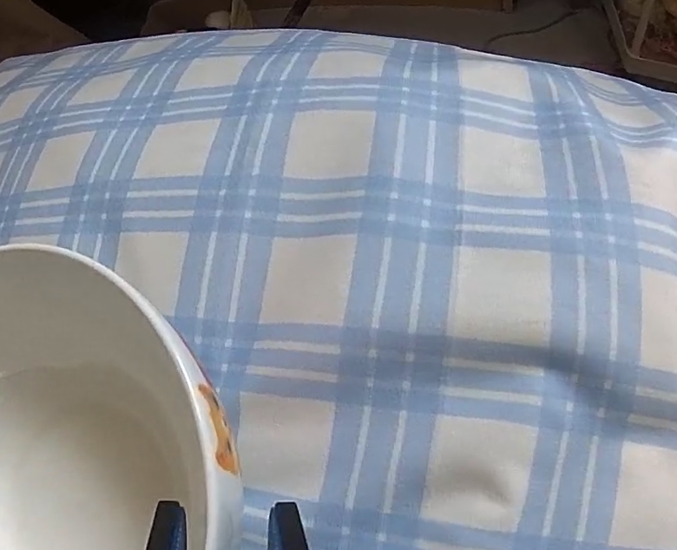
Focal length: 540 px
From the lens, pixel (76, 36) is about 0.747 m away.
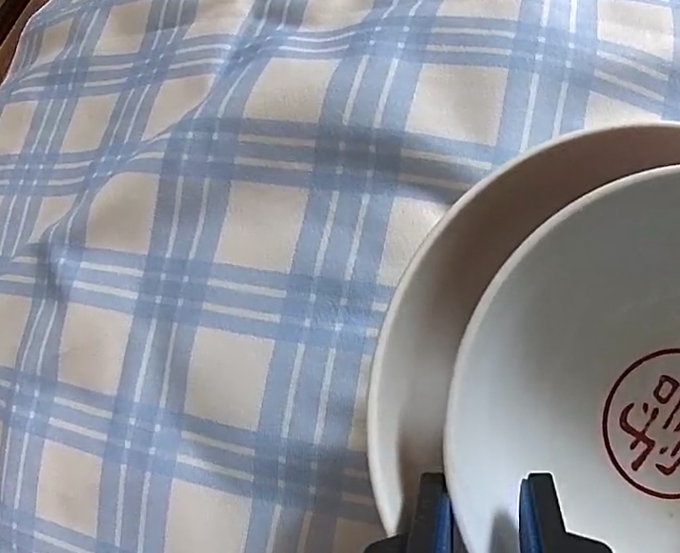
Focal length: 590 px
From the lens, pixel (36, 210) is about 0.244 m away.
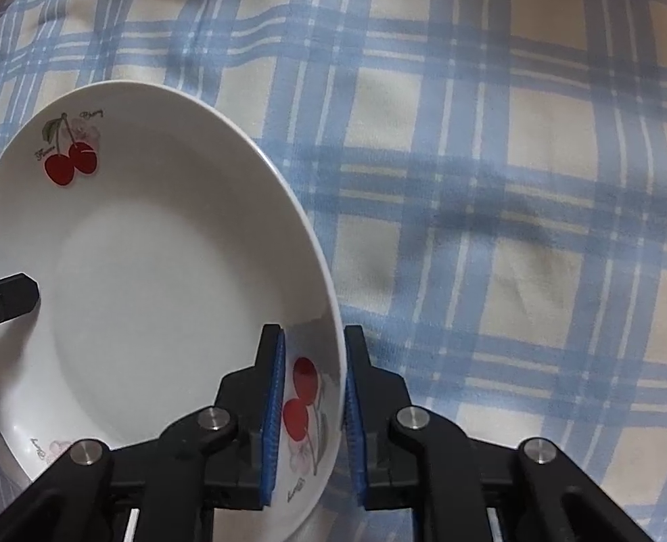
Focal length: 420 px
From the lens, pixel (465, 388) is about 0.118 m away.
